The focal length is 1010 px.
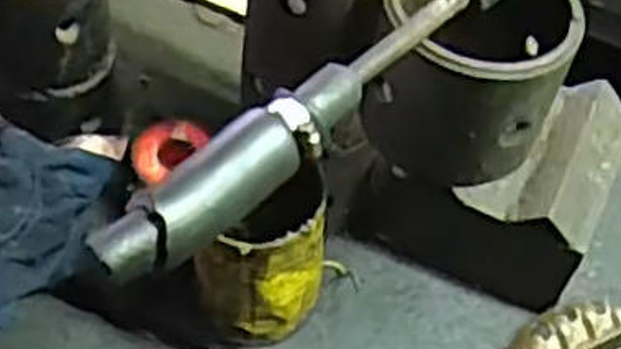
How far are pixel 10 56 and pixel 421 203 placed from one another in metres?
0.26

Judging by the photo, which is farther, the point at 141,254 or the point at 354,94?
the point at 354,94

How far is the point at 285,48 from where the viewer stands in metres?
0.52

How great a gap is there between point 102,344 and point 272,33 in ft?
0.70

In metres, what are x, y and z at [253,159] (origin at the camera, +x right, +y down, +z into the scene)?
(-0.021, -0.005, 0.376)

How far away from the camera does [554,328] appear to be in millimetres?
596

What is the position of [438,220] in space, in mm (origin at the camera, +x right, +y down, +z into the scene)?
(77, 28, 610)

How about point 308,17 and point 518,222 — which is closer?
point 308,17

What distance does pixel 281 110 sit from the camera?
0.39 m

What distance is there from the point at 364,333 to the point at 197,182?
26.8 cm

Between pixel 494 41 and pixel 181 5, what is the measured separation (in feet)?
1.02

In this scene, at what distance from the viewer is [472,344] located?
23.96 inches

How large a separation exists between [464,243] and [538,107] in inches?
6.33

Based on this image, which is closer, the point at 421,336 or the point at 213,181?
the point at 213,181

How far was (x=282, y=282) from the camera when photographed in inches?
21.51

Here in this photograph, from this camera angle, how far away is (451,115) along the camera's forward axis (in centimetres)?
45.4

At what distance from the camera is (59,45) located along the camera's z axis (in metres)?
0.56

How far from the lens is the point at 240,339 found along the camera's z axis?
59.4cm

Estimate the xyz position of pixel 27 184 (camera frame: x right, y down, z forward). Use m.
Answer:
(-0.172, 0.006, 0.604)

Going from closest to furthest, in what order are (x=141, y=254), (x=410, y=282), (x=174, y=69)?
(x=141, y=254) < (x=410, y=282) < (x=174, y=69)

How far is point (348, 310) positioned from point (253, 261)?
116mm

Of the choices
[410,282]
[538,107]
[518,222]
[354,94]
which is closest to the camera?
[354,94]

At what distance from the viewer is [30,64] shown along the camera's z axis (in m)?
0.57
